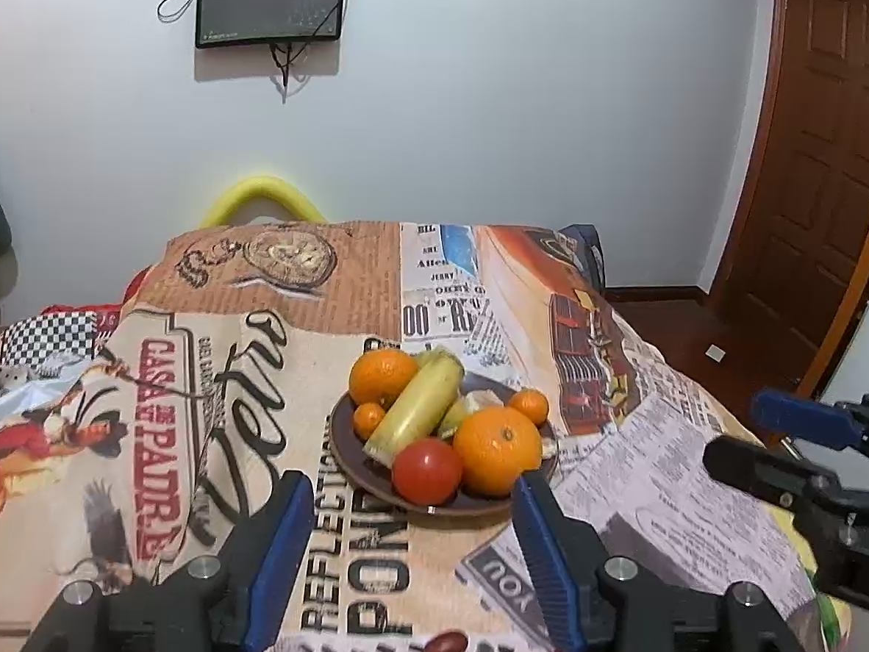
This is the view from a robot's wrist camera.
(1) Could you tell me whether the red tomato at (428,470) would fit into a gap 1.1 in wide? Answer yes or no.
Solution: no
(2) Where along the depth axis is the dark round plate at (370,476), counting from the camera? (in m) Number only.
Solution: 0.330
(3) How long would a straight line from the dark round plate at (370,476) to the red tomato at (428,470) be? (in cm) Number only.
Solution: 5.5
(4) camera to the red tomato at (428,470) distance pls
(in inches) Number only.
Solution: 11.7
